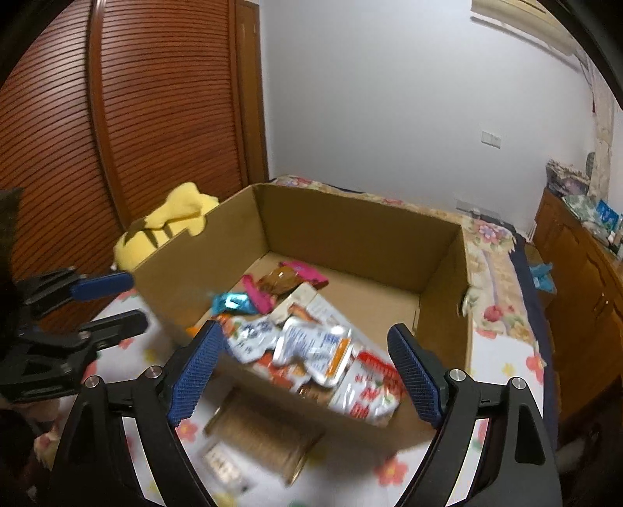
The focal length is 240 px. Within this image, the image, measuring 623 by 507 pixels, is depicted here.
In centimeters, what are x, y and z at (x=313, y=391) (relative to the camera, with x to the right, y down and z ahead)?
(0.8, 13.6, 21.9)

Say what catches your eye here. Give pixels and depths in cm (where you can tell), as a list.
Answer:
- round golden tin (264, 437): 17.2 cm
- silver packet (315, 347): 24.3 cm
- open cardboard box (350, 242): 33.2 cm
- small packet (222, 464)

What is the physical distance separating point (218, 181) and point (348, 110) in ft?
4.047

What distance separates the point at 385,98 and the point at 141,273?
6.200 feet

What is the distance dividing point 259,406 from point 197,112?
1061 millimetres

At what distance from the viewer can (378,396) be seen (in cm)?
19.9

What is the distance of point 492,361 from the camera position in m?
0.218

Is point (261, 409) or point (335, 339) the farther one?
point (335, 339)

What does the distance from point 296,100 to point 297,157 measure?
54.6 cm

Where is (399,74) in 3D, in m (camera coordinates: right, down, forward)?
(0.688, -1.342, 1.267)

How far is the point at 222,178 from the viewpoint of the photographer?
1.083 m

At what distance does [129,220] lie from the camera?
69.0 centimetres

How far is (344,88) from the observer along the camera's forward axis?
151.8cm

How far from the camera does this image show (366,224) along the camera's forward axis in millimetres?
304

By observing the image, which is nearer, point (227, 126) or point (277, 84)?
point (227, 126)

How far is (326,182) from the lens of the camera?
2110 mm

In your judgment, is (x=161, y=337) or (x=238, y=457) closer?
(x=238, y=457)

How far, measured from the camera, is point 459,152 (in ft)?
4.653
